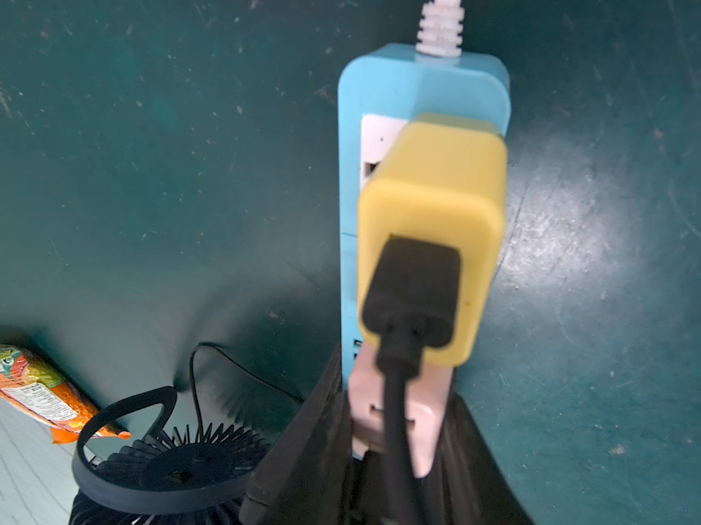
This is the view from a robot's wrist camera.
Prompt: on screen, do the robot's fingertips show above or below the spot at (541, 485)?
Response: The robot's fingertips appear above the spot at (541, 485) in the picture.

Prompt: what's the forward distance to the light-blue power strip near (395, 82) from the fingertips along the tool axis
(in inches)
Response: Around 1.2 in to go.

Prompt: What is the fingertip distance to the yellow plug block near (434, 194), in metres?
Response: It's 0.068 m.

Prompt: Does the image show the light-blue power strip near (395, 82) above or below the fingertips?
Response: In the image, the light-blue power strip near (395, 82) is above the fingertips.

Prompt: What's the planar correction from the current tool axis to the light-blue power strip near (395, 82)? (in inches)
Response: The gripper should go 0.1 in right and 3.3 in up.

